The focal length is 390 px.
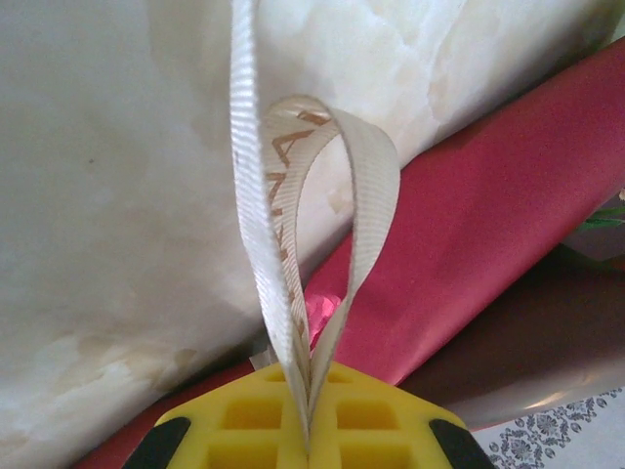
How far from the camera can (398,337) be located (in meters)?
0.130

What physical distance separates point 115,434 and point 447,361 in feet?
0.399

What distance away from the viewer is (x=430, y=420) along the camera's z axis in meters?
0.064

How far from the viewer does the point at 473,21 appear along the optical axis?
9.9 cm

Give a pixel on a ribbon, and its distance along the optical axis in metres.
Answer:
(262, 195), 0.065 metres

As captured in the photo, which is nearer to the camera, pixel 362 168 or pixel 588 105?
pixel 362 168

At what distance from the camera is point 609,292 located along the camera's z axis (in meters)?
0.142

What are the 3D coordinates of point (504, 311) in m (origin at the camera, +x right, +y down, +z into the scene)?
(0.078, 0.029, 0.149)

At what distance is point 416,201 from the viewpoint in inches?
5.11

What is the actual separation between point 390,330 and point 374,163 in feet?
0.245

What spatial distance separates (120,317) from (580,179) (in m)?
0.142

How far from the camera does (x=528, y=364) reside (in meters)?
0.135

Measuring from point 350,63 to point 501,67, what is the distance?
0.073 m

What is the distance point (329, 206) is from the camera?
0.386 feet

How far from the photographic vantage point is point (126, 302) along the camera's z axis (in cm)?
8.9

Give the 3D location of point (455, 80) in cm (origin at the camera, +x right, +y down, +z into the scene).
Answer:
(4.5, -4.7, 11.3)

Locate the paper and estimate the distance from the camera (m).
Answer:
[469, 225], 0.126 m

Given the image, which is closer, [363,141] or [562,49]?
[363,141]
